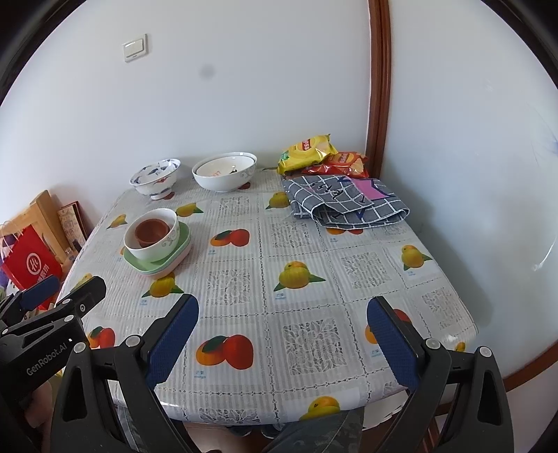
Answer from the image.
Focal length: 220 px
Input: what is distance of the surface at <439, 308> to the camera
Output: 28.7 cm.
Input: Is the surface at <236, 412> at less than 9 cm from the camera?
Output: No.
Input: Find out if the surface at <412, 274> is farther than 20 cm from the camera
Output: Yes.
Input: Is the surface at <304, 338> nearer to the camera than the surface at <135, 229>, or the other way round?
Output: The surface at <304, 338>.
